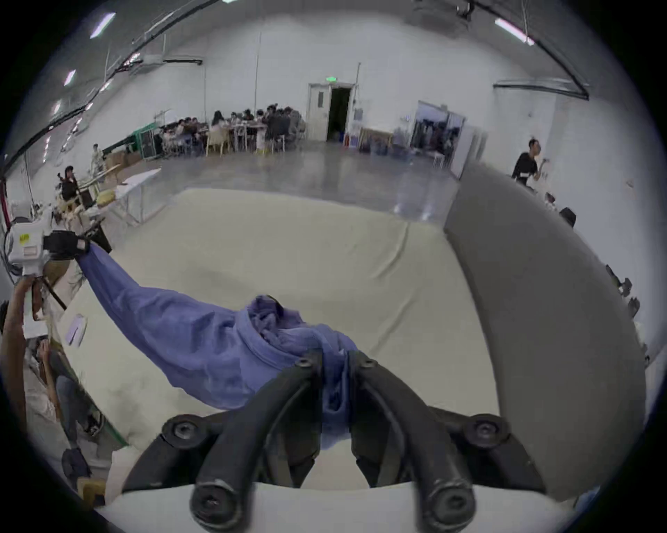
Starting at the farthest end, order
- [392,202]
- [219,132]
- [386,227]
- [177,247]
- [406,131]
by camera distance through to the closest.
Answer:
[406,131] → [219,132] → [392,202] → [386,227] → [177,247]

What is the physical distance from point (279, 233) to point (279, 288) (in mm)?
339

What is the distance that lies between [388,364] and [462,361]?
28.1cm

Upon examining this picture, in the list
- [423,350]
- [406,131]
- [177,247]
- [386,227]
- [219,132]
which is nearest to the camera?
[423,350]

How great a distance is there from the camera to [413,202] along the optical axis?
2.832 metres

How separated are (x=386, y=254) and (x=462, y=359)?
21.84 inches

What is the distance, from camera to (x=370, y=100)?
4.575 m

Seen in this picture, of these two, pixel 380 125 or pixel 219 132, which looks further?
pixel 380 125

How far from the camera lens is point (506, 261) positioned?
553mm

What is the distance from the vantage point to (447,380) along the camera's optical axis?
48.2 cm

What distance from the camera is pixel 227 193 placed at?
1218 mm

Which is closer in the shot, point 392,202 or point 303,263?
point 303,263

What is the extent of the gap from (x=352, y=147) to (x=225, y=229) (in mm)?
6098

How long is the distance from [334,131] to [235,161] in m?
3.813

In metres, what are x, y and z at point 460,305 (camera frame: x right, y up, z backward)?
(0.529, -0.163, -0.700)

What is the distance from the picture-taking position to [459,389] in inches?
18.01

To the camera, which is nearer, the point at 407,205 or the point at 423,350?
the point at 423,350

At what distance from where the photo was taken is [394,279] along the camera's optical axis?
0.771 metres

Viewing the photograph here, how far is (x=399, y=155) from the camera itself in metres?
5.033

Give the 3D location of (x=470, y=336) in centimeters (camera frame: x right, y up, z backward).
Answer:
(51.3, -26.1, -59.6)

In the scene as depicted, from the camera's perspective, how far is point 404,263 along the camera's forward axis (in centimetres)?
85.2

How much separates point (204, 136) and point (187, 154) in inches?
43.46

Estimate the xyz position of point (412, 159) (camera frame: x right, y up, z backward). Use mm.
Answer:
(2362, 3209, -5068)
